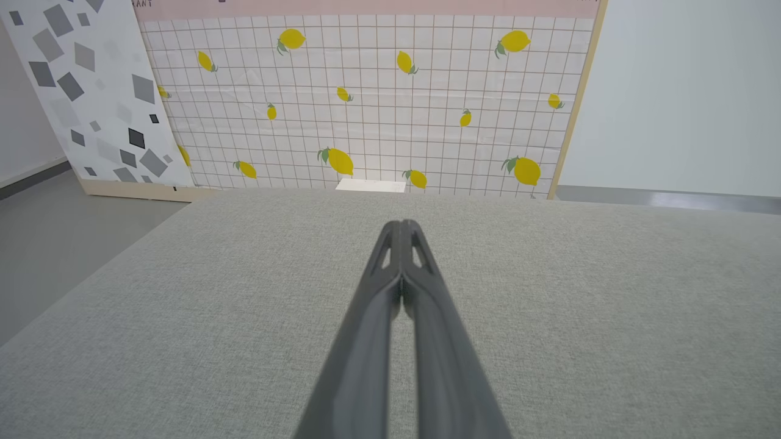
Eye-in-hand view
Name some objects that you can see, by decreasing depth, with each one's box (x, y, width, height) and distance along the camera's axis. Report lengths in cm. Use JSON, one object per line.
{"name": "gray diamond patterned sheet", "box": [0, 0, 195, 187], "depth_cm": 92.7}
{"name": "lemon print backdrop", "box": [137, 0, 462, 198], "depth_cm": 90.2}

